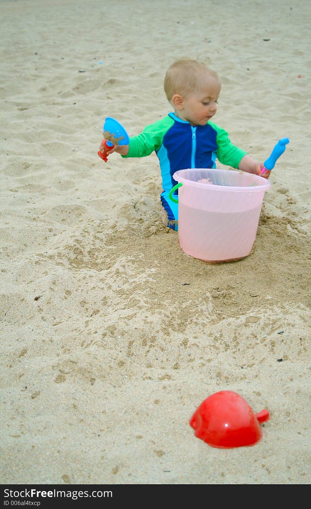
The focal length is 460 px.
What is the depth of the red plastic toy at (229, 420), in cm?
129.3
